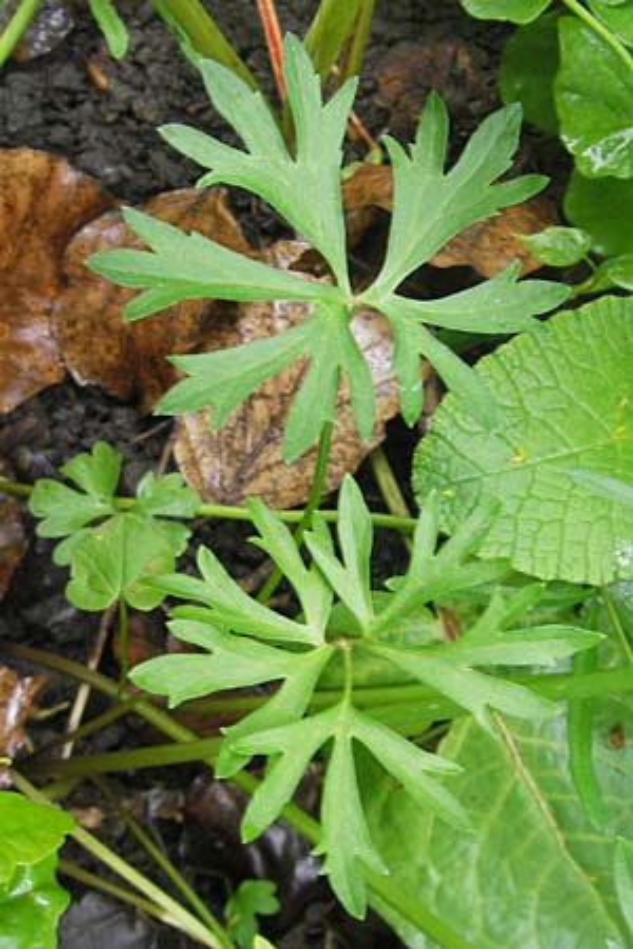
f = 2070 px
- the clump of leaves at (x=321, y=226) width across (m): 0.07
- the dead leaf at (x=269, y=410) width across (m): 0.04
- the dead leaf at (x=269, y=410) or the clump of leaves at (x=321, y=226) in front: clump of leaves
